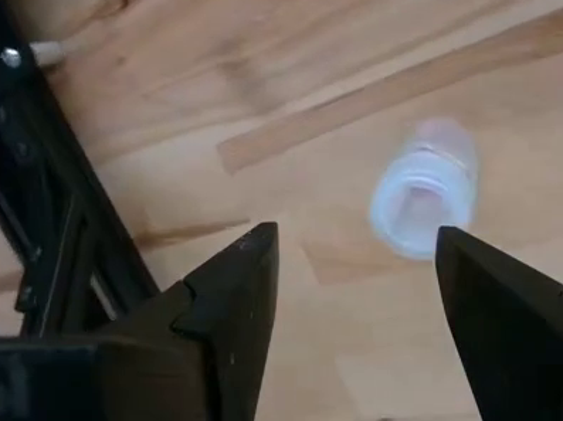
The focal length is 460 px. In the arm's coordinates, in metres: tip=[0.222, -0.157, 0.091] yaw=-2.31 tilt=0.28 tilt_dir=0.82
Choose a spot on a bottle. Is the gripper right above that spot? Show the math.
Bottle: pixel (423, 200)
Spot straight below the gripper: (389, 191)
Offset right in the image ≈ 0.010 m
Offset up in the image ≈ -0.002 m
Image right, in the arm's axes = (cos(yaw), sin(yaw)) = (cos(-2.31), sin(-2.31)) = (-0.674, -0.739)
Image up, in the arm's axes = (-sin(yaw), cos(yaw)) = (0.739, -0.674)
Move = offset right × image right + offset up × image up = 0.010 × (-0.674, -0.739) + (-0.002) × (0.739, -0.674) = (-0.008, -0.006) m
Goal = tip + move = (0.222, -0.157) + (-0.008, -0.006) = (0.214, -0.163) m
Length of the move = √((-0.008)² + (-0.006)²) = 0.010 m
Lined up (within 0.02 m)? 0.010 < 0.02, so yes
